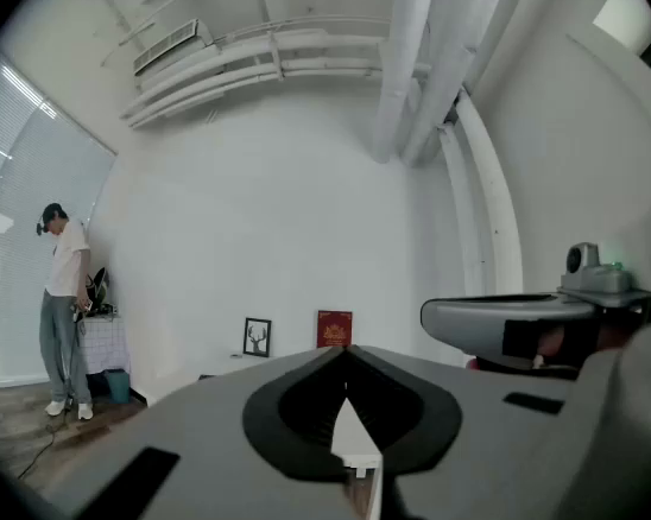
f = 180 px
The z-distance from the camera to the spot at (203, 151) is 129.1 cm.
Between the spot at (487, 170) and the spot at (263, 295), the object deeper in the scene is the spot at (263, 295).
Seen from the camera, the spot at (222, 179) lies at a depth of 117.8 cm.
Of the spot at (430, 115) and the spot at (273, 94), the more distant from the viewpoint is the spot at (273, 94).
